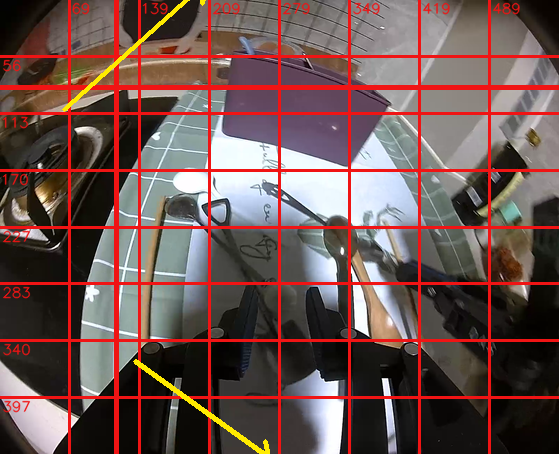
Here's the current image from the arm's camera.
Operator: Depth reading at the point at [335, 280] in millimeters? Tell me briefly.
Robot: That's 175 millimeters.
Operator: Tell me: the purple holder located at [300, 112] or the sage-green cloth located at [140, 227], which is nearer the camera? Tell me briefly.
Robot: Going with the sage-green cloth.
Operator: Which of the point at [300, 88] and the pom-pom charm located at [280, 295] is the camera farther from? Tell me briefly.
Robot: That would be the point at [300, 88].
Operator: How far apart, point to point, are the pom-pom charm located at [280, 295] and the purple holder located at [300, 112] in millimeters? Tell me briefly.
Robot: That's roughly 193 millimeters.
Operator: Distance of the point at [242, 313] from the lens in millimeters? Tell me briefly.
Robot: About 92 millimeters from the camera.
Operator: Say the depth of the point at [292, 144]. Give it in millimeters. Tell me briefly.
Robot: Depth: 250 millimeters.
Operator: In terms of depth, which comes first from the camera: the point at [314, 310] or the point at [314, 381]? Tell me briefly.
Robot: That would be the point at [314, 310].
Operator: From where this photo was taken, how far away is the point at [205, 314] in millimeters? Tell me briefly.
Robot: It's roughly 134 millimeters from the lens.
